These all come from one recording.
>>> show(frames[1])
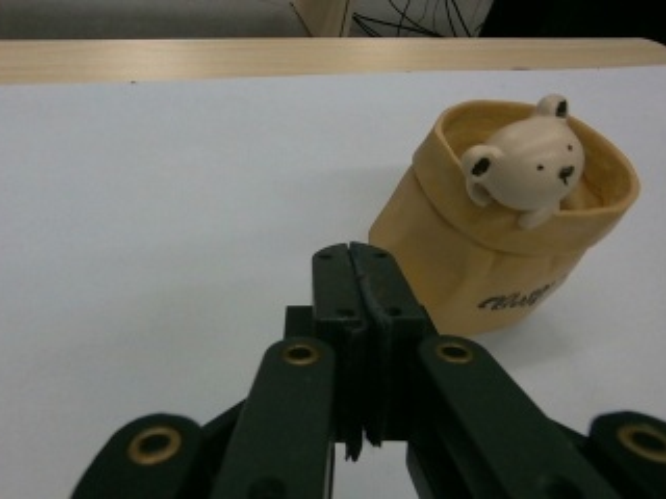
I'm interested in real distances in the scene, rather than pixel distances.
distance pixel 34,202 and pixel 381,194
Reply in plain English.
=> The segment joining pixel 34,202 and pixel 381,194 has a length of 6.8 inches.
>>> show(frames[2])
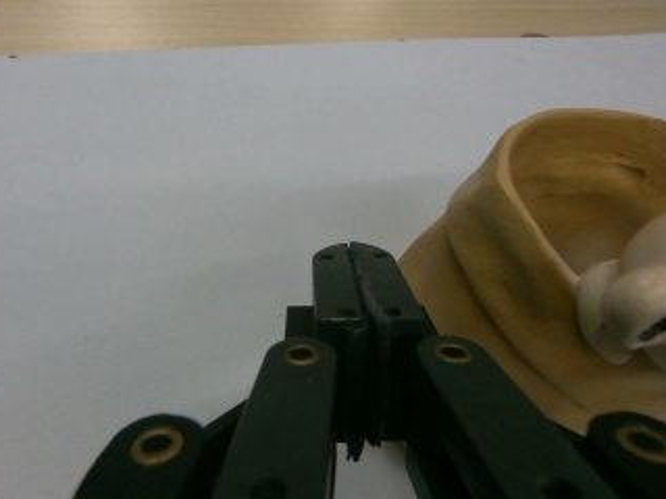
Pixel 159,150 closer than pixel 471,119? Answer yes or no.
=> yes
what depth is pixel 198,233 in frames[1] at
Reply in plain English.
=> Along the camera's viewing axis, pixel 198,233 in frames[1] is 8.3 inches out.
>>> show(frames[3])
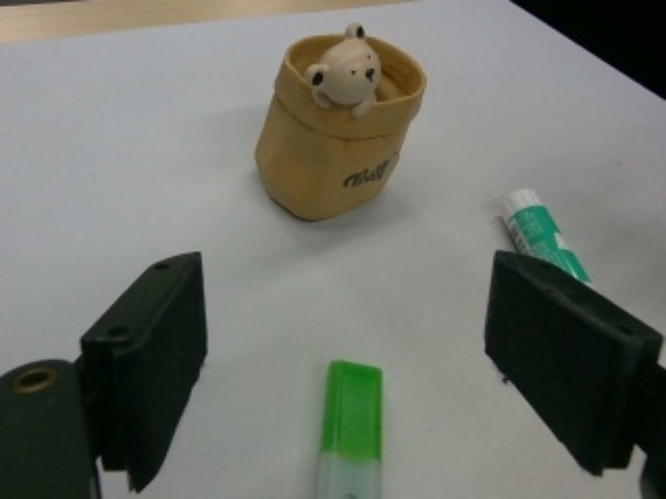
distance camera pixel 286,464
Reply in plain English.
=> Seen from the camera, pixel 286,464 lies at a depth of 7.0 inches.
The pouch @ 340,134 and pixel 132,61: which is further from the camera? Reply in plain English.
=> From the camera's viewpoint, the farther of the pouch @ 340,134 and pixel 132,61 is pixel 132,61.
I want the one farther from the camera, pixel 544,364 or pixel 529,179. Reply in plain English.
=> As for pixel 544,364 and pixel 529,179, the farther away is pixel 529,179.
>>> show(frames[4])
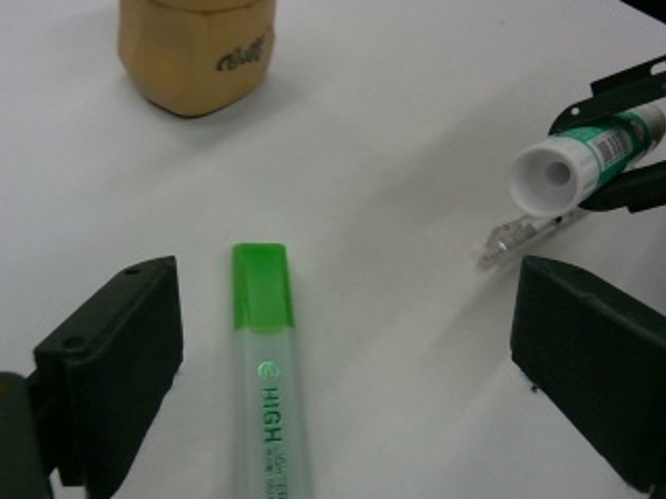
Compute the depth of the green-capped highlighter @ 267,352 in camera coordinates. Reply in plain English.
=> Along the camera's viewing axis, the green-capped highlighter @ 267,352 is 6.6 inches out.
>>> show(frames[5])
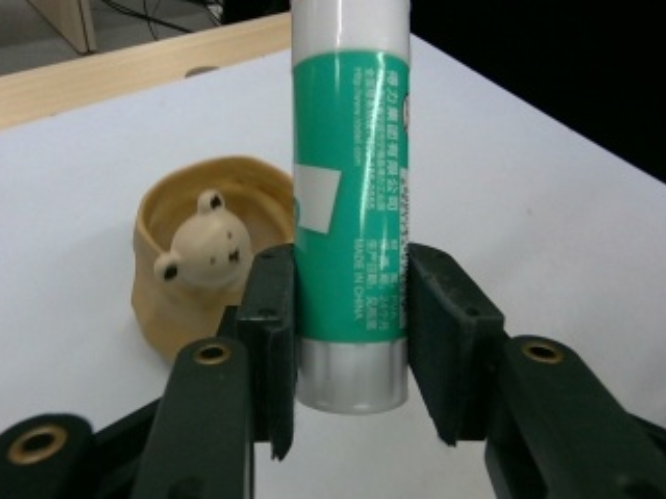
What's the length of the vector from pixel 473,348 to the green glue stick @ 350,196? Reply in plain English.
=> The distance of pixel 473,348 from the green glue stick @ 350,196 is about 1.2 inches.
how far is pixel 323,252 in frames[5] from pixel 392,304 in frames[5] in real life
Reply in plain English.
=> From pixel 392,304 in frames[5] to pixel 323,252 in frames[5] it is 0.6 inches.
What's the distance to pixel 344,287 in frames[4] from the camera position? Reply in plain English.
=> Pixel 344,287 in frames[4] sits 8.1 inches from the camera.
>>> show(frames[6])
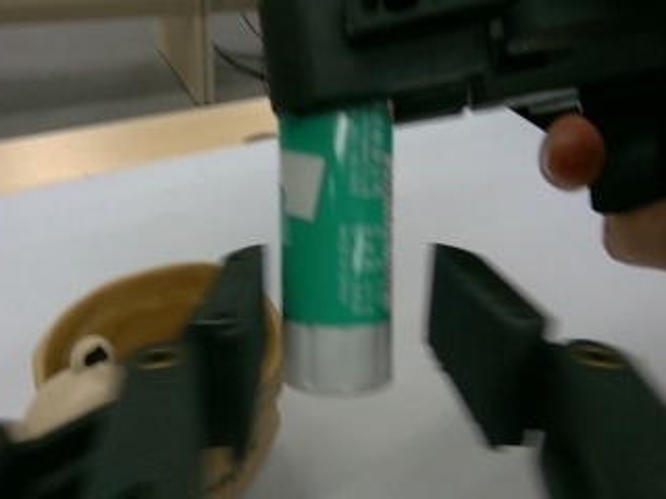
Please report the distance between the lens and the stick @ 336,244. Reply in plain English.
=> The depth of the stick @ 336,244 is 3.6 inches.
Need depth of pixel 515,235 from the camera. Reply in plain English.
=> From the viewpoint of this photo, pixel 515,235 is 13.0 inches away.
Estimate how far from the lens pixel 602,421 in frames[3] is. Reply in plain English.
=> Pixel 602,421 in frames[3] sits 2.8 inches from the camera.
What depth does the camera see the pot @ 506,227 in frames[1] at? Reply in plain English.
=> Looking through the camera, the pot @ 506,227 in frames[1] is about 5.8 inches away.
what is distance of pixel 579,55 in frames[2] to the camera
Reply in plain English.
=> Along the camera's viewing axis, pixel 579,55 in frames[2] is 12.5 inches out.
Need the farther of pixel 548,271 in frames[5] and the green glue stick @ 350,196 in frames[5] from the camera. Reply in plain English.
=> Given pixel 548,271 in frames[5] and the green glue stick @ 350,196 in frames[5], the farther one from the lens is pixel 548,271 in frames[5].
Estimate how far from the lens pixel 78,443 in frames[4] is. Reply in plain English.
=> Measured from the camera, pixel 78,443 in frames[4] is 2.5 inches away.
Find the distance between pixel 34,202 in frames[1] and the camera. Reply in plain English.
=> Seen from the camera, pixel 34,202 in frames[1] lies at a depth of 8.0 inches.
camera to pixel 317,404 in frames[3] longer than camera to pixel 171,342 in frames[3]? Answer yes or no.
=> yes
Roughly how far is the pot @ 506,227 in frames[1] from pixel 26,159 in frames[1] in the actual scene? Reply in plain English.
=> The estimated distance from pixel 26,159 in frames[1] to the pot @ 506,227 in frames[1] is 8.9 inches.
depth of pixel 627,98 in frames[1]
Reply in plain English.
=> Measured from the camera, pixel 627,98 in frames[1] is 15.6 inches away.
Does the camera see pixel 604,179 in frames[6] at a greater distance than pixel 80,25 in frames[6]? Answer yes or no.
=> no
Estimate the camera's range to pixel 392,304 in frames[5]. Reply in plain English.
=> Along the camera's viewing axis, pixel 392,304 in frames[5] is 3.2 inches out.
